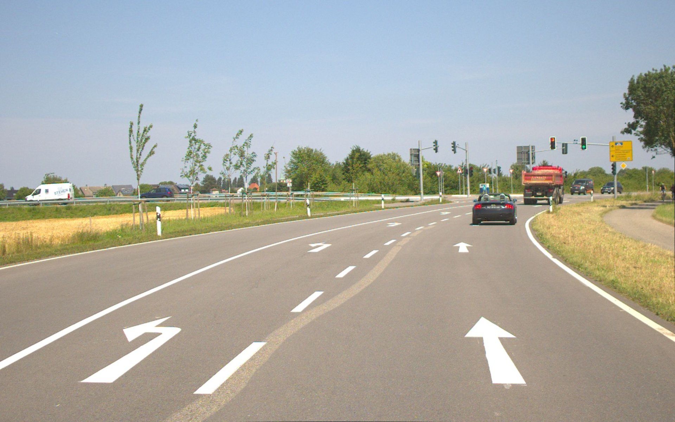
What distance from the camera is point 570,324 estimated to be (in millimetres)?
13223

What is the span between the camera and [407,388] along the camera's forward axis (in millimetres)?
9009

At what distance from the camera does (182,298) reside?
1637 centimetres

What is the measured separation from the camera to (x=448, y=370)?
9860mm

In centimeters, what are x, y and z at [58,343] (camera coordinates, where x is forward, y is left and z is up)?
(1163, 267, -131)

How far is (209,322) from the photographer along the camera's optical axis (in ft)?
43.7

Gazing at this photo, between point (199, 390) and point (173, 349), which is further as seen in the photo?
point (173, 349)

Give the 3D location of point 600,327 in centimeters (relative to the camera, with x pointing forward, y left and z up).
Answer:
(1293, -285, -128)

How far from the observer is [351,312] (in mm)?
14304

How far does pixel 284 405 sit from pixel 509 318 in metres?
6.03

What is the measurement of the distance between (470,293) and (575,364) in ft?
22.3

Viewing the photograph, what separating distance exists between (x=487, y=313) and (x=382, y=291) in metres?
3.21

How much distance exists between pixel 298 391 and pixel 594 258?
15.9m

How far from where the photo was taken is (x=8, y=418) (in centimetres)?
773

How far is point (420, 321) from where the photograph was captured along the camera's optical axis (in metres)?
13.5

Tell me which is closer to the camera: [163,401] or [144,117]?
[163,401]

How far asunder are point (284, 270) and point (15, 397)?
13.0m

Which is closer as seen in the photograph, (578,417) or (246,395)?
(578,417)

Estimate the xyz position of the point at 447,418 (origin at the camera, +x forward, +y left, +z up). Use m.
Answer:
(7.84, -0.73, -1.37)

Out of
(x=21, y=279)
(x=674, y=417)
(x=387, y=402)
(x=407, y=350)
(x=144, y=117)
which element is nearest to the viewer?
(x=674, y=417)

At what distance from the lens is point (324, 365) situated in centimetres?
1008

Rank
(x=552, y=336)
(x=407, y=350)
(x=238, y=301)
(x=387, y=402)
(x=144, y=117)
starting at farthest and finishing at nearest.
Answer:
(x=144, y=117)
(x=238, y=301)
(x=552, y=336)
(x=407, y=350)
(x=387, y=402)

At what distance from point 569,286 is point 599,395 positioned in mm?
9778
